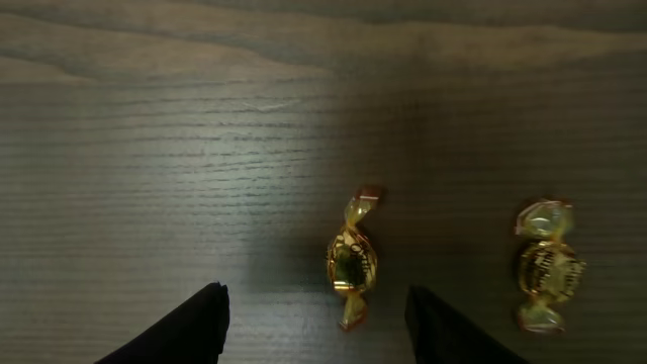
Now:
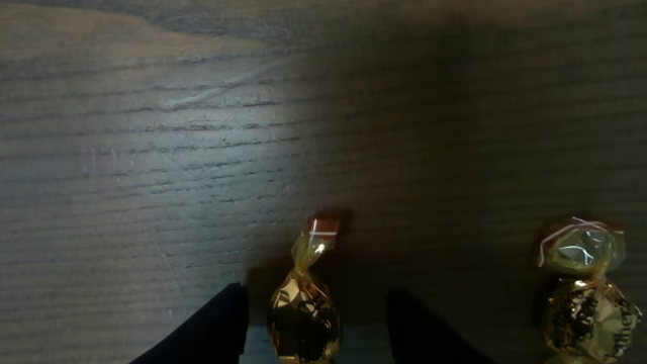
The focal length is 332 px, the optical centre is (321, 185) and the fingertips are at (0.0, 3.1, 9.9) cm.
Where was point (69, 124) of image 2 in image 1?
[195, 118]
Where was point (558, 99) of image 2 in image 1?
[529, 118]
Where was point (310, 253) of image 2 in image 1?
[358, 212]
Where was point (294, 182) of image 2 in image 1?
[347, 166]
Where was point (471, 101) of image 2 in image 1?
[471, 117]
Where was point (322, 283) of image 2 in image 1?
[364, 235]
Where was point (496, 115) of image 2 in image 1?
[488, 127]
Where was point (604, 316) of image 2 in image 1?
[558, 263]
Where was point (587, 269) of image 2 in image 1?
[549, 234]
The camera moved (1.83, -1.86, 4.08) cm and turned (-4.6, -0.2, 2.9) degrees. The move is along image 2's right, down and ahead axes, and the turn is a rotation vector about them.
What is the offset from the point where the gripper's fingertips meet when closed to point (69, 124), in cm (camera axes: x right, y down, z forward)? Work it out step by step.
Same point in image 1: (195, 118)
Lens distortion: small
With the camera's turn undone = (195, 118) rotated by (4.6, 0.2, -2.9) degrees = (190, 96)
Shift in x = 190 - 69 = 121 px
Pixels from centre = 190 - 321 = -131 px
Depth = (focal length * move right - pixels from centre * move ahead) / shift = (332 * 1.83 - (-131) * 4.08) / 121 = (607.56 - (-534.48)) / 121 = 1142.04 / 121 = 9.4 cm
Right of the camera = (x - centre x) * depth / focal length = (69 - 321) * 9.4 / 332 = -7.1 cm
Down from the camera = (y - centre y) * depth / focal length = (124 - 185) * 9.4 / 332 = -1.7 cm
From the fingertips = (right, down, depth) - fingertips = (-7.1, -1.7, 9.4) - (0.0, 3.1, 9.9) = (-7.1, -4.8, -0.5) cm
Is that point where the fingertips would close? no
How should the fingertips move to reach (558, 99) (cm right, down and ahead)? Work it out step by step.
Same point in image 1: (529, 118)
Lens distortion: small
With the camera's turn undone = (529, 118) rotated by (4.6, 0.2, -2.9) degrees = (531, 79)
Shift in x = 531 - 558 = -27 px
Pixels from centre = 531 - 321 = 210 px
Depth = (focal length * move right - pixels from centre * move ahead) / shift = (332 * 1.83 - 210 * 4.08) / (-27) = (607.56 - 856.8) / (-27) = -249.24 / (-27) = 9.2 cm
Right of the camera = (x - centre x) * depth / focal length = (558 - 321) * 9.2 / 332 = 6.6 cm
Down from the camera = (y - centre y) * depth / focal length = (99 - 185) * 9.2 / 332 = -2.4 cm
From the fingertips = (right, down, depth) - fingertips = (6.6, -2.4, 9.2) - (0.0, 3.1, 9.9) = (6.6, -5.5, -0.7) cm
Is that point where the fingertips would close? no
